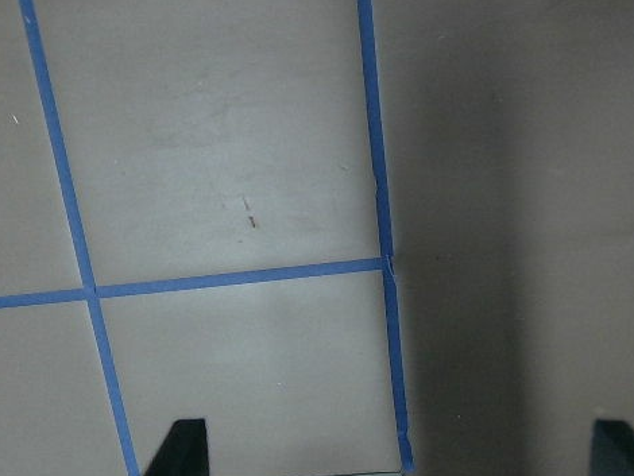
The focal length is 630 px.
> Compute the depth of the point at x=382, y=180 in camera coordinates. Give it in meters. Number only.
0.477
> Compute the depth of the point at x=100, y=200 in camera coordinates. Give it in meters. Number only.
0.495
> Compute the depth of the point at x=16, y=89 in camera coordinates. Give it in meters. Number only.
0.473
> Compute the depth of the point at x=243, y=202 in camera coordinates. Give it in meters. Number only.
0.489
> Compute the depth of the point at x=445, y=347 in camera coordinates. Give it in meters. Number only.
0.515
